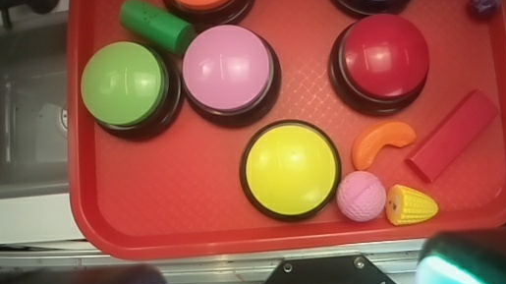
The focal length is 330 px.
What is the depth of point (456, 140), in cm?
28.1
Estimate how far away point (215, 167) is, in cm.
28.9
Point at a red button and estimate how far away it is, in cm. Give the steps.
Position in the image: (381, 58)
Opposite edges: (339, 49), (429, 66)
Size in the image = sqrt((429 - 339)**2 + (66 - 49)**2) = 92 px
True size ~ 7.6 cm
Distance = focal length * true size / size in the image = 330 * 7.6 / 92 = 27.3 cm
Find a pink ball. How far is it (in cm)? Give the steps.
Position in the image: (361, 196)
Opposite edges: (361, 171), (361, 221)
Size in the image = 221 - 171 = 50 px
True size ~ 4.0 cm
Distance = focal length * true size / size in the image = 330 * 4.0 / 50 = 26.4 cm
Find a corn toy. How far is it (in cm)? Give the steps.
Position in the image: (410, 205)
Opposite edges: (412, 189), (412, 224)
Size in the image = 224 - 189 = 35 px
True size ~ 3.0 cm
Distance = focal length * true size / size in the image = 330 * 3.0 / 35 = 28.3 cm
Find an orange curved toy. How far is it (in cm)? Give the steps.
Position in the image: (381, 144)
Opposite edges: (351, 157), (409, 124)
Size in the image = sqrt((409 - 351)**2 + (157 - 124)**2) = 67 px
True size ~ 5.8 cm
Distance = focal length * true size / size in the image = 330 * 5.8 / 67 = 28.6 cm
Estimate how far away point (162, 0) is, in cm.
30.0
